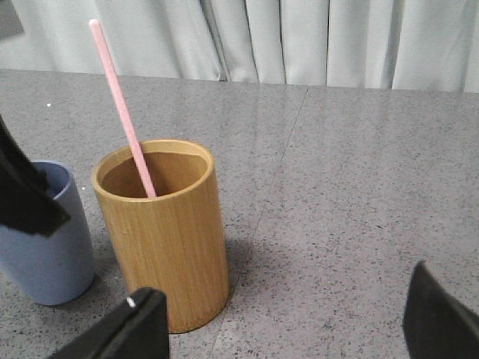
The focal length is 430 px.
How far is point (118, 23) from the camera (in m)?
0.744
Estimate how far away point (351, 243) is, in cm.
41.7
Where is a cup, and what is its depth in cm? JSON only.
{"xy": [168, 243], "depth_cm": 28.6}
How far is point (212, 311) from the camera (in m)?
0.343
